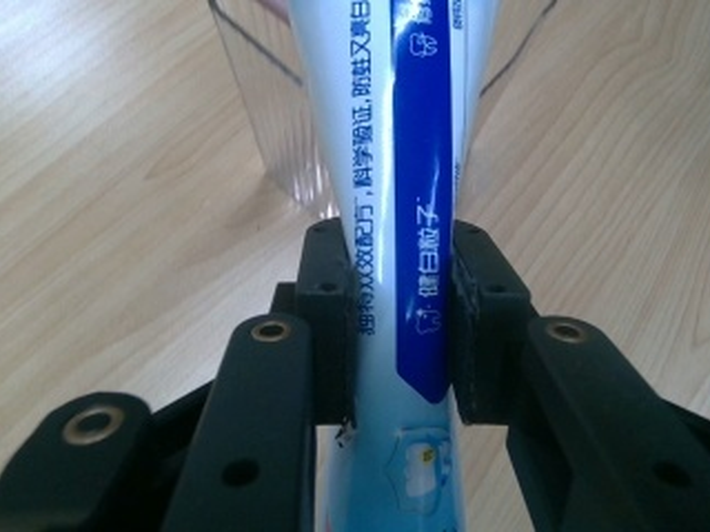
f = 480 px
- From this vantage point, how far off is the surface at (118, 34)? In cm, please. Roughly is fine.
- ~31 centimetres
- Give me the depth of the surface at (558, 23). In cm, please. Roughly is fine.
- ~33 centimetres
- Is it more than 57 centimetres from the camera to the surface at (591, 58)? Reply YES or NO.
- NO
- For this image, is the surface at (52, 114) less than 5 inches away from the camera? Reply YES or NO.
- NO
